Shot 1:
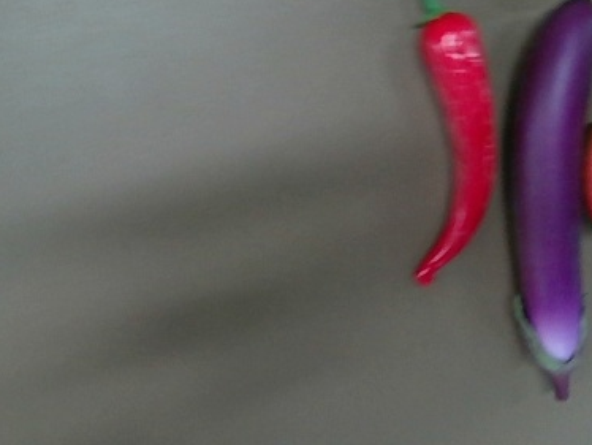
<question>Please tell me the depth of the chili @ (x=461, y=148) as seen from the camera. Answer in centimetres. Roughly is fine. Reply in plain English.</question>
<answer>It's about 37 cm away.</answer>
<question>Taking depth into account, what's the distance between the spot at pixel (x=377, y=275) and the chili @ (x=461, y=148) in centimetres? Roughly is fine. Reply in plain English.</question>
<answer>roughly 9 cm</answer>
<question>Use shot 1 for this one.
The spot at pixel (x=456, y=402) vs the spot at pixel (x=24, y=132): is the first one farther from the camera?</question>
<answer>yes</answer>
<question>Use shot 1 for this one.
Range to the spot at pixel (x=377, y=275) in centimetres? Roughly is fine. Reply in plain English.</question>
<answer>39 cm from the camera.</answer>
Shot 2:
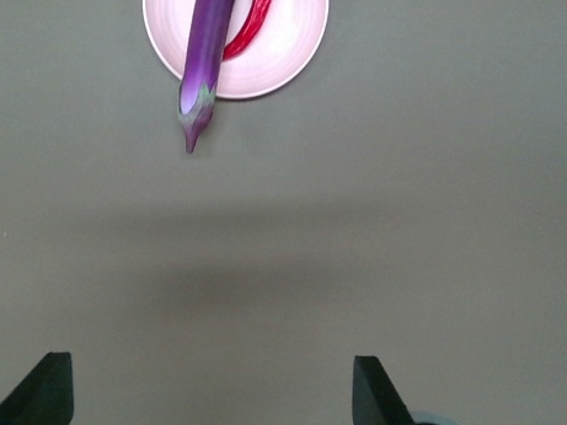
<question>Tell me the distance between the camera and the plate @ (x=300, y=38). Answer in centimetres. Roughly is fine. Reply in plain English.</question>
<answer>Roughly 52 cm.</answer>
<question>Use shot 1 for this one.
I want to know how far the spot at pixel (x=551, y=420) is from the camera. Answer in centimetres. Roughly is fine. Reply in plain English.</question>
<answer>It's about 44 cm away.</answer>
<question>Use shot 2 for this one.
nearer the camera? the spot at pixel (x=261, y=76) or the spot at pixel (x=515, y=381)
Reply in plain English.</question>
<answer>Going with the spot at pixel (x=261, y=76).</answer>
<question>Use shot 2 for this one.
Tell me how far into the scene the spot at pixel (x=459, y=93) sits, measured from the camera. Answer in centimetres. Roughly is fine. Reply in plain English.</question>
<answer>About 55 cm from the camera.</answer>
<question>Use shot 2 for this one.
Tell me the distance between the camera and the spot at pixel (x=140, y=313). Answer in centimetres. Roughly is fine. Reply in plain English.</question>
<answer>Somewhere near 57 cm.</answer>
